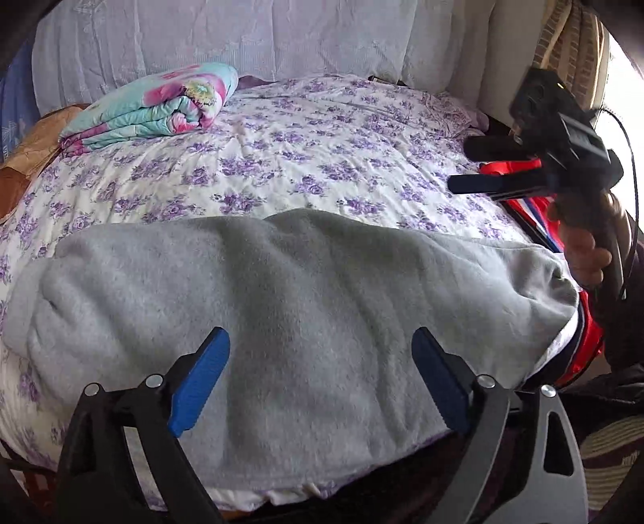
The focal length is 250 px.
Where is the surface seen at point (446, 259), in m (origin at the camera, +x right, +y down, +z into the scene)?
(0.124, -0.005, 0.222)

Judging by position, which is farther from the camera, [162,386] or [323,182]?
[323,182]

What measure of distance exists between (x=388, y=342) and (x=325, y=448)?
0.289ft

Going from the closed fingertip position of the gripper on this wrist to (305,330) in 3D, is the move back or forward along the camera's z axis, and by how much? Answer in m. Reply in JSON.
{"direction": "forward", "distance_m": 0.037}

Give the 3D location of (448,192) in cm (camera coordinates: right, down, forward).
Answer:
(25.2, -14.2, 42.5)

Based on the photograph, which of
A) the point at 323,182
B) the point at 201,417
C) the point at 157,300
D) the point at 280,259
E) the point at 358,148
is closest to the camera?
the point at 201,417

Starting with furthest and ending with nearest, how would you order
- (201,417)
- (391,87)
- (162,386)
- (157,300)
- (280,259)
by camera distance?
(391,87) → (280,259) → (157,300) → (201,417) → (162,386)

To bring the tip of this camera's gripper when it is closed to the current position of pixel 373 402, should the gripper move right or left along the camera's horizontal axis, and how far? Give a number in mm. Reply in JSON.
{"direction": "right", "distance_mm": 36}

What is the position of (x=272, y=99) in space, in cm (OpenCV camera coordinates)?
(-15.0, -52.3, 65.0)

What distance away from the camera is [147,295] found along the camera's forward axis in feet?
0.449

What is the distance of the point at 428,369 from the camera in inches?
3.61

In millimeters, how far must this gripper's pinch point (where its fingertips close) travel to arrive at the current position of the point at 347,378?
50

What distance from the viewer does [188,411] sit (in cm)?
6.5

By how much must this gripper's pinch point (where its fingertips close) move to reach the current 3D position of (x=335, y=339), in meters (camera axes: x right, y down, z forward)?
(0.011, 0.017, 0.037)

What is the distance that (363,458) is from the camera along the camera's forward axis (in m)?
0.124

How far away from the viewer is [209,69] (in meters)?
0.495

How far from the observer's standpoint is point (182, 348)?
0.445 ft

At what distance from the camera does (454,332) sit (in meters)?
0.178

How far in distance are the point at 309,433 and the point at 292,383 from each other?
36mm

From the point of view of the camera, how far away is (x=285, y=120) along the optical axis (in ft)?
1.807

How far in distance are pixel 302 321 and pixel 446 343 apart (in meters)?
0.116

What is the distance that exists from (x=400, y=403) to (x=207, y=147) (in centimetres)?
44.6

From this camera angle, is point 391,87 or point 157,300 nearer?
point 157,300

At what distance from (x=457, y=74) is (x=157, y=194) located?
1180 millimetres

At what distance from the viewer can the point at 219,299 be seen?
16.4 cm

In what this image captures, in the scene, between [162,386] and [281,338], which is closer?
[162,386]

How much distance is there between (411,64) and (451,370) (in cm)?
103.7
